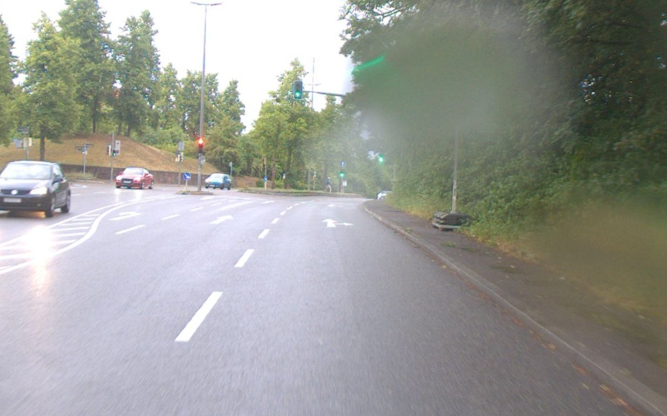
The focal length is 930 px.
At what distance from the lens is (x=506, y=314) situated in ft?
31.7

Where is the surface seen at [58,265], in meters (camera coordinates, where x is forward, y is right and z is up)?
(13.31, -3.93, -0.79)

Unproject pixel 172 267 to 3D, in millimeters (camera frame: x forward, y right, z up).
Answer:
(13418, -2317, -823)

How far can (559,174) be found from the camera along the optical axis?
17.8 meters

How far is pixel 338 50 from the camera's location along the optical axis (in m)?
45.5

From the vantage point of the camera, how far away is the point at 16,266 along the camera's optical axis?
43.3 feet

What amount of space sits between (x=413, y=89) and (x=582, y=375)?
107ft

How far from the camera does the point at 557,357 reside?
25.0 feet

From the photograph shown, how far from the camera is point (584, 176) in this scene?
16.1 m

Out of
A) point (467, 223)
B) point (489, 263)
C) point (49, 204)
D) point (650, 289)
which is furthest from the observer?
point (49, 204)

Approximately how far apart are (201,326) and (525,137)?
1004cm

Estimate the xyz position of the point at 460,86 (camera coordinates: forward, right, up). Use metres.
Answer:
(23.07, 3.18, 2.90)

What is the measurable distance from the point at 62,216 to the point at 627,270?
57.9ft

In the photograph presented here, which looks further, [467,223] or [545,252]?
[467,223]

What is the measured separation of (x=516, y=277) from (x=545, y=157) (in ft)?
21.4

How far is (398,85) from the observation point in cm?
4470

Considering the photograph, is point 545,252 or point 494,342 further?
point 545,252

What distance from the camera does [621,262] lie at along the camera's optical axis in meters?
10.5

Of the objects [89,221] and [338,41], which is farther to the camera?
[338,41]

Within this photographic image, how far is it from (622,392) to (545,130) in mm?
11415

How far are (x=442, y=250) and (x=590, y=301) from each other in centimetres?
579

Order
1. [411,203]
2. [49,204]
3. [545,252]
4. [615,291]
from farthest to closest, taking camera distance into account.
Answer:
[411,203], [49,204], [545,252], [615,291]

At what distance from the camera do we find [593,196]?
1520 cm
